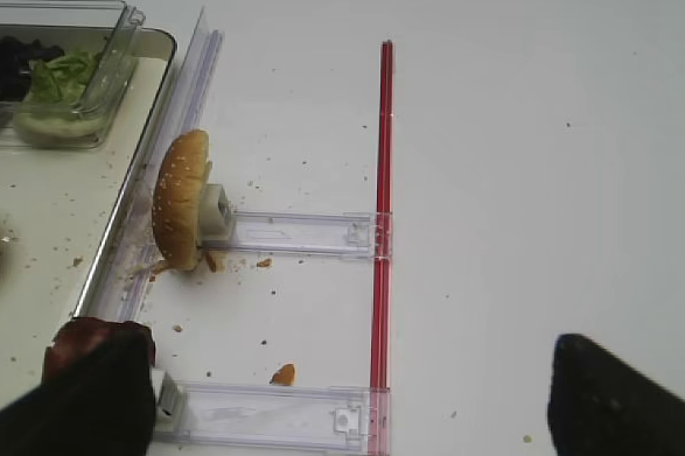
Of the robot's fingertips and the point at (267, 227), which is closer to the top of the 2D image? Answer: The point at (267, 227) is closer to the top edge than the robot's fingertips.
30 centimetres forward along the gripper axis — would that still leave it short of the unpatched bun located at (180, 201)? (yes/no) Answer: no
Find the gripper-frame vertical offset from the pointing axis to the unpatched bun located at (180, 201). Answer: Go 40 millimetres down.
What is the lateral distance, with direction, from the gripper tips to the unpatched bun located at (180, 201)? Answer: Just about 100 millimetres left.
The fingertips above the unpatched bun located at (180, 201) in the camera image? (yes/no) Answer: No.
